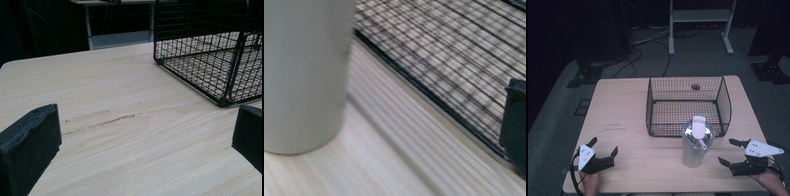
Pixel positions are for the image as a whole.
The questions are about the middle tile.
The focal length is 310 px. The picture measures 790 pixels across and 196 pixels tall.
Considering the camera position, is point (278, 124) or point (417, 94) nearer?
point (278, 124)

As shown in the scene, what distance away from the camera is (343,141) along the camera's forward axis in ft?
0.71

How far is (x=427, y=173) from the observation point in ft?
0.70

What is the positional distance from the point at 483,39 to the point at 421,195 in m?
0.19

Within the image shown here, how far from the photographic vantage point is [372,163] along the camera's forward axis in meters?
0.21

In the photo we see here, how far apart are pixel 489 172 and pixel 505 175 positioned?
1.0cm

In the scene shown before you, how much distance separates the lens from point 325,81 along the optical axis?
0.17 m

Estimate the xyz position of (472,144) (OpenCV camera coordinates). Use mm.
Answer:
(54, 32, 235)

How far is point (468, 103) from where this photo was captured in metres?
0.26

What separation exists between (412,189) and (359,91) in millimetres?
88

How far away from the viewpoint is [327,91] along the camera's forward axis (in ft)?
0.57

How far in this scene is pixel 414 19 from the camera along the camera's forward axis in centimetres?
33.3

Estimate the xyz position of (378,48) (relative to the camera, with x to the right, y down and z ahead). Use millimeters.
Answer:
(-15, -45, 282)

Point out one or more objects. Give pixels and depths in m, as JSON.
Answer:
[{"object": "tumbler", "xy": [277, 33], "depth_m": 0.130}]

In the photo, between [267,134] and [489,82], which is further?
[489,82]

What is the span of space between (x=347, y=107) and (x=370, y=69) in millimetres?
49

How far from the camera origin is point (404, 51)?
29.4cm

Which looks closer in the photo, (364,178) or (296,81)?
(296,81)
